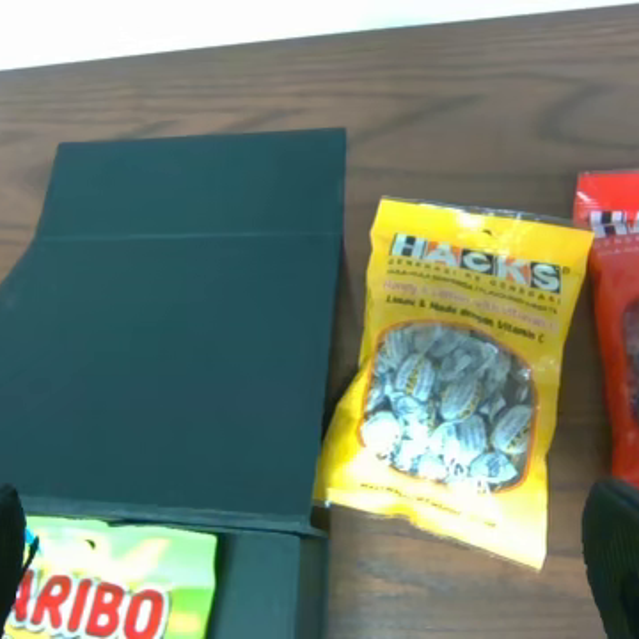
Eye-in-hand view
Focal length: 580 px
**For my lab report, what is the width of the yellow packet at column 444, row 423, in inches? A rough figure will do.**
4 in

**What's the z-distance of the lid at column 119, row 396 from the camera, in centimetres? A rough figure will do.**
26 cm

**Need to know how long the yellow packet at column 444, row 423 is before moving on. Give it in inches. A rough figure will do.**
7 in

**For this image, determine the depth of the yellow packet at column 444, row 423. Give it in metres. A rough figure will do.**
0.27 m

